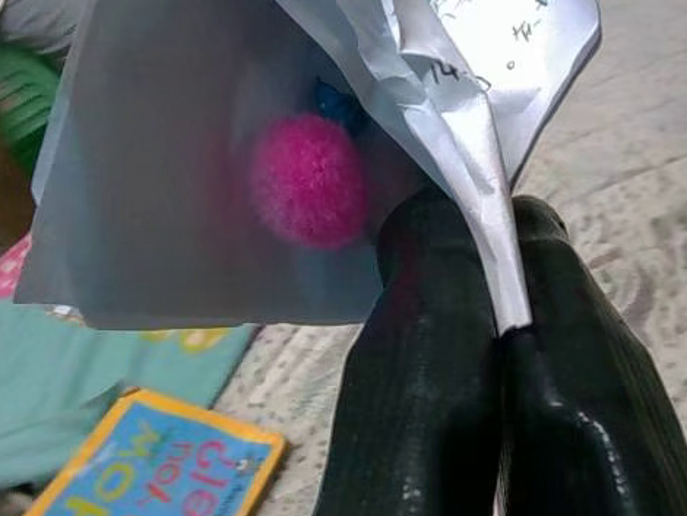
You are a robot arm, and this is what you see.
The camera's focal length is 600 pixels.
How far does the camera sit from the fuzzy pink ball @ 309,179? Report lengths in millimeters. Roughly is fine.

99

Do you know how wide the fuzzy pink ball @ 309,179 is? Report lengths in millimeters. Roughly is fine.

19

